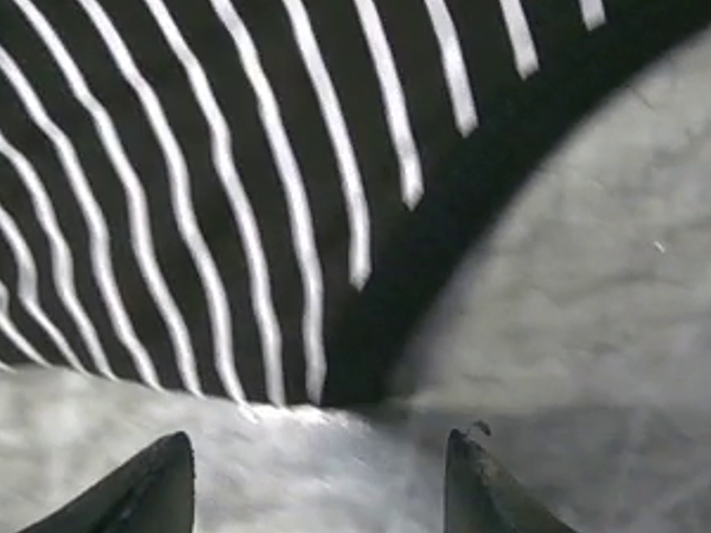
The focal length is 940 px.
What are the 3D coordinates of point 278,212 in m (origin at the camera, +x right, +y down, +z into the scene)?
(-0.013, -0.009, 0.159)

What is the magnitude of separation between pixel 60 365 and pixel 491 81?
107 mm

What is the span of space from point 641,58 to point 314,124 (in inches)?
2.02

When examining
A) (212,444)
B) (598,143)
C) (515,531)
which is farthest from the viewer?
(212,444)

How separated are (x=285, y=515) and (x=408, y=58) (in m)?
0.09

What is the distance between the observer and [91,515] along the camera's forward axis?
0.10 metres

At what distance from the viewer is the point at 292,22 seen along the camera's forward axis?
151 mm

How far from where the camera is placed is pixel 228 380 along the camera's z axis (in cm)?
17.1

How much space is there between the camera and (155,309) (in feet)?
0.57

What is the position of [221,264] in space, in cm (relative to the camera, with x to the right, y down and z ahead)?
(-2.4, 0.0, 16.6)

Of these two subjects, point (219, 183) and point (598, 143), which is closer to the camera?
point (598, 143)

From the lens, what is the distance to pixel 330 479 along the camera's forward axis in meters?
0.17

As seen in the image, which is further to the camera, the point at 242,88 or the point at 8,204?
the point at 8,204

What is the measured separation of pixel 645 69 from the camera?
130 mm

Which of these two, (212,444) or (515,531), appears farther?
(212,444)

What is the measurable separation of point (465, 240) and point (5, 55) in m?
0.10

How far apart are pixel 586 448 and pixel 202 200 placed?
3.07 inches

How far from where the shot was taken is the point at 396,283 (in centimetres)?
15.2

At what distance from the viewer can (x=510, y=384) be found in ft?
0.48

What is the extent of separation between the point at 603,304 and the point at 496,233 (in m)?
0.02

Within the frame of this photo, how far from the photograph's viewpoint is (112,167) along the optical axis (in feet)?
0.57

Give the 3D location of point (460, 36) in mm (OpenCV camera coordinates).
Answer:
(15, -33, 139)

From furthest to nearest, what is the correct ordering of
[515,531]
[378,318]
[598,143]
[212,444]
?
[212,444] → [378,318] → [598,143] → [515,531]
